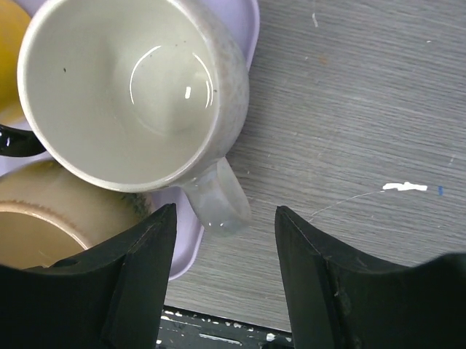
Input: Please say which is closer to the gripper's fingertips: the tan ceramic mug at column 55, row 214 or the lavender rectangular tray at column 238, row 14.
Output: the tan ceramic mug
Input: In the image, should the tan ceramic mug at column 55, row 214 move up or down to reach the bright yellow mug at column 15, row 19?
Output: up
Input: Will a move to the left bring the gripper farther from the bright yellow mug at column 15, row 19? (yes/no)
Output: no
